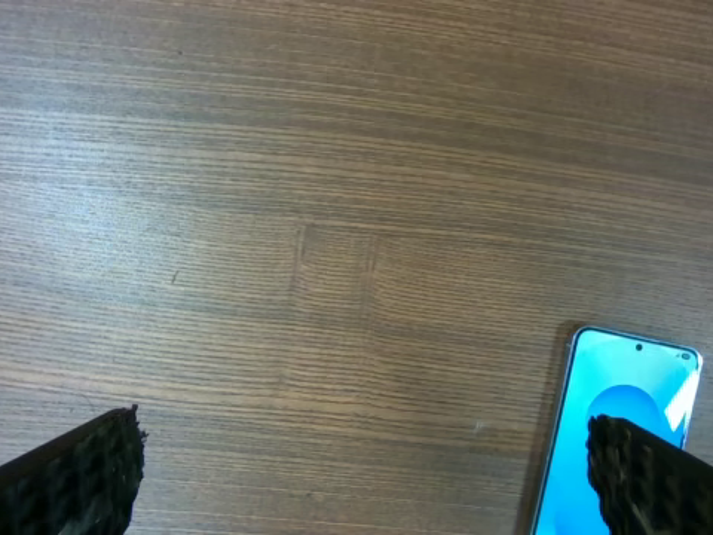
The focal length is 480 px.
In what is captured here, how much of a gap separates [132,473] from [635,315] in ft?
0.818

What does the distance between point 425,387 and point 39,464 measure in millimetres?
197

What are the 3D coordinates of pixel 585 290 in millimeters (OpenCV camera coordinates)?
(122, 12, 251)

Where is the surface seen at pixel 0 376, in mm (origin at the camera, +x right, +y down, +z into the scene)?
(-173, 53, 240)

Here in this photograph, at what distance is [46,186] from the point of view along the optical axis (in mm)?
242

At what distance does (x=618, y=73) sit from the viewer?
0.831ft

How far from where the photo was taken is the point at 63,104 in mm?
243

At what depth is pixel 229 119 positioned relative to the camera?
0.807 ft

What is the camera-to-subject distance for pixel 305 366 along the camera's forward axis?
245mm

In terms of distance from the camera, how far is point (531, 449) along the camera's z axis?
0.248m

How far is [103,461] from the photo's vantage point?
0.084 m

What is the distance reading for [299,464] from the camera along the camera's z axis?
24.4 centimetres

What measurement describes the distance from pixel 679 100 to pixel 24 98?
1.119 feet

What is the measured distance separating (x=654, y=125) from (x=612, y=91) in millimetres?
30
